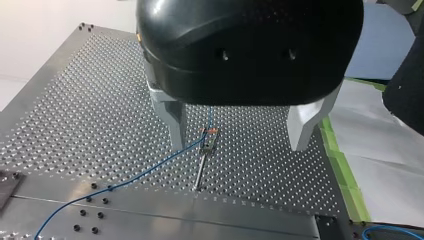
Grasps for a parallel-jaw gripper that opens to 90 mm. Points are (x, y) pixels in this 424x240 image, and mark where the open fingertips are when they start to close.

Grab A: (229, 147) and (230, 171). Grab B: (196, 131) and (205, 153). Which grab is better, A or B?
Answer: B

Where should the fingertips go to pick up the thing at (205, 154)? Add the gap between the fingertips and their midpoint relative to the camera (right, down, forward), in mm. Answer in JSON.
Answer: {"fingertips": [[193, 147], [221, 137]], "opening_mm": 61, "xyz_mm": [-13, 24, 547]}

